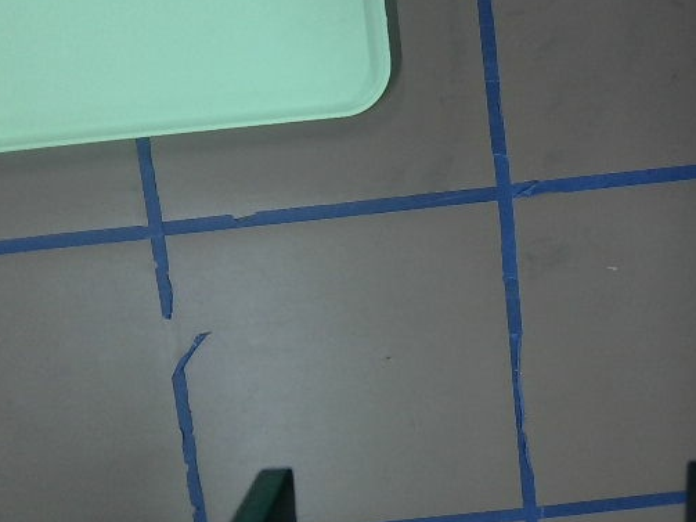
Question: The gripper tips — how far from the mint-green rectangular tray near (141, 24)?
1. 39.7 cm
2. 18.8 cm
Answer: 1

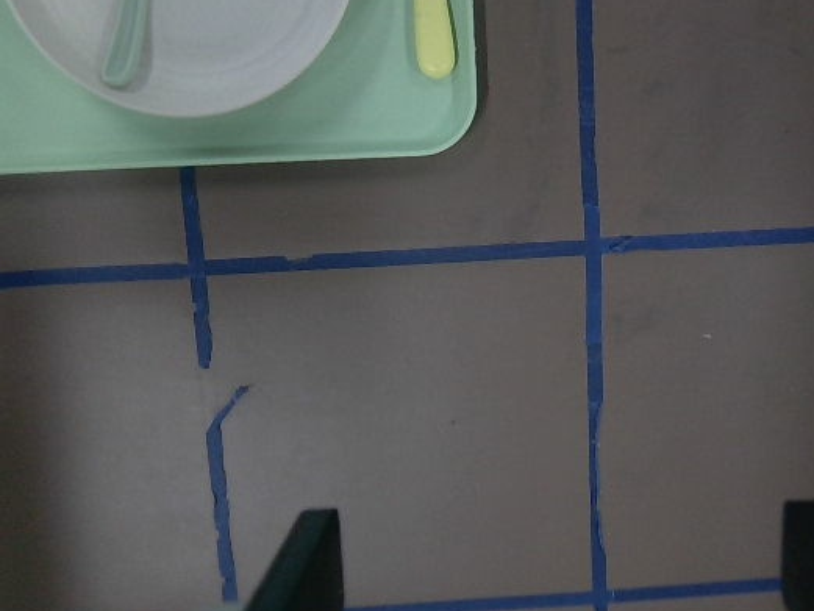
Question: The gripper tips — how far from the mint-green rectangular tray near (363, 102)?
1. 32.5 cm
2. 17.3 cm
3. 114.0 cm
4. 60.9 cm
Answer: 1

